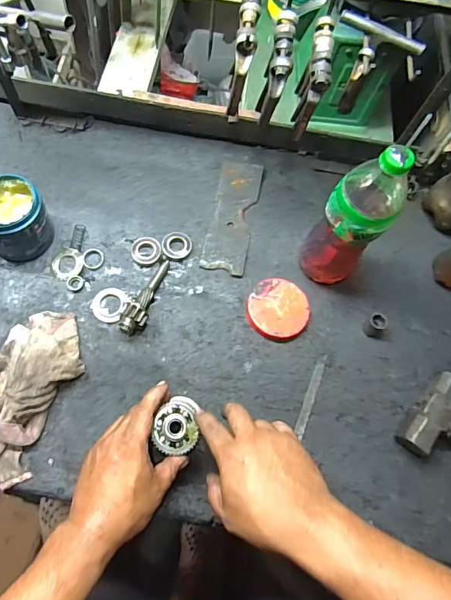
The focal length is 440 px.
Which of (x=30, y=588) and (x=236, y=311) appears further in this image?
(x=236, y=311)

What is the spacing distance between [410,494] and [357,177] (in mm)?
411

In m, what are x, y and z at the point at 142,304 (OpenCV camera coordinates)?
(-0.117, 0.005, 0.609)

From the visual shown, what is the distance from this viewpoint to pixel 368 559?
383mm

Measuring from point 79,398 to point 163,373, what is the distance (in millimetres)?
117

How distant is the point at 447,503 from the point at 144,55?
37.76 inches

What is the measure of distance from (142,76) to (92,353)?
0.609 metres

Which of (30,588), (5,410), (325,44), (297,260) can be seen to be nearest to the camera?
(30,588)

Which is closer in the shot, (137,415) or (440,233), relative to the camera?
(137,415)

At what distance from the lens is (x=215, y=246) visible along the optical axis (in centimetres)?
67.8

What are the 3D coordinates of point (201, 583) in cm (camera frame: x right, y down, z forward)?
(-6.4, 69.5, 117.6)

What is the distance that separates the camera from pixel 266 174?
0.739 m

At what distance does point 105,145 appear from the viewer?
736mm

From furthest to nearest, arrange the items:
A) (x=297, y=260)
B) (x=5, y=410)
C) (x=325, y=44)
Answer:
(x=297, y=260) → (x=5, y=410) → (x=325, y=44)

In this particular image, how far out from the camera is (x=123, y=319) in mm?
600

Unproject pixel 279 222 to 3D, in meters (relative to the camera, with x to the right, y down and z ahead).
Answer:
(0.089, -0.132, 0.726)

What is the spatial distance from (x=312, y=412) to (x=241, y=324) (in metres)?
0.150

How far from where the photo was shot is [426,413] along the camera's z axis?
0.605 meters

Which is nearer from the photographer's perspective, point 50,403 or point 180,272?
point 50,403

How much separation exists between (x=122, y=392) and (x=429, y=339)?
17.98 inches

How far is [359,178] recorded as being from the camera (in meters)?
0.491

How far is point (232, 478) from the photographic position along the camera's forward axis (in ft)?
1.460

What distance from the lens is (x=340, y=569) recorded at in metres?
0.386
